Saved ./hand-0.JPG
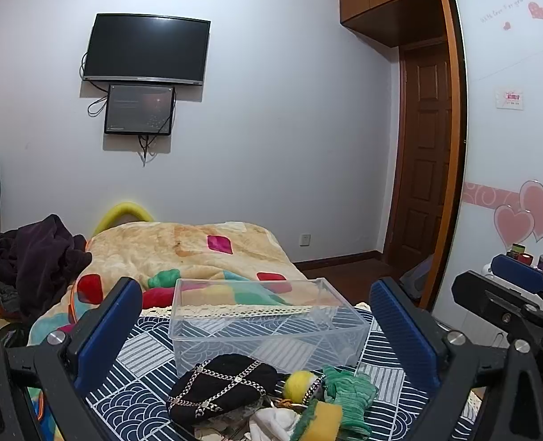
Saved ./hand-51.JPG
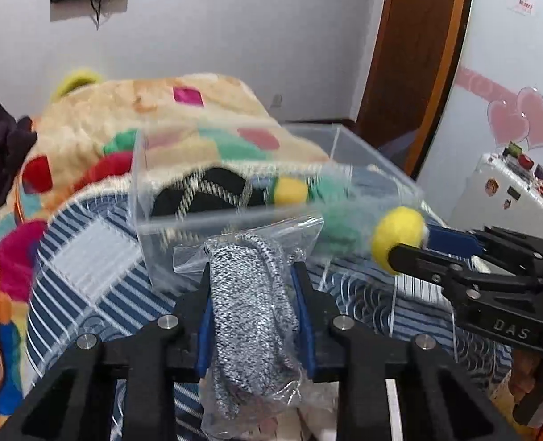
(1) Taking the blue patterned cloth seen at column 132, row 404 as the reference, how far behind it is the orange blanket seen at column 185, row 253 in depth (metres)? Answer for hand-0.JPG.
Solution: Around 0.583 m
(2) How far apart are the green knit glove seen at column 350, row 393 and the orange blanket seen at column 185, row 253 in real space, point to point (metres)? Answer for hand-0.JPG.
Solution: Around 0.668 m
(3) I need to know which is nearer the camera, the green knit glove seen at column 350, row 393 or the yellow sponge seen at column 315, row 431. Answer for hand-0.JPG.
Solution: The yellow sponge
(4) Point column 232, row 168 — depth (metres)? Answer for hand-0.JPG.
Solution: Around 1.711 m
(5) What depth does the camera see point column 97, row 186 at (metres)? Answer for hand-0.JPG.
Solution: Around 1.364 m
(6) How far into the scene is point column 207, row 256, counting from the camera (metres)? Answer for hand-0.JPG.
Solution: Around 0.808 m
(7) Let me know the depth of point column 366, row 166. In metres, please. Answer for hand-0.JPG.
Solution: Around 2.210 m
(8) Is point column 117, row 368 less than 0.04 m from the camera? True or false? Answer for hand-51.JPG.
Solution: False
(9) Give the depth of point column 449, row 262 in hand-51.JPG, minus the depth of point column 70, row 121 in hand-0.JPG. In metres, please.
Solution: -1.045 m
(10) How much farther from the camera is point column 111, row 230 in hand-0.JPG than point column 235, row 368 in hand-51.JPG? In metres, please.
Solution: 0.771 m
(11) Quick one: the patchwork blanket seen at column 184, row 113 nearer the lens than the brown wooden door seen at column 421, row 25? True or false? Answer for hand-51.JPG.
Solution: True
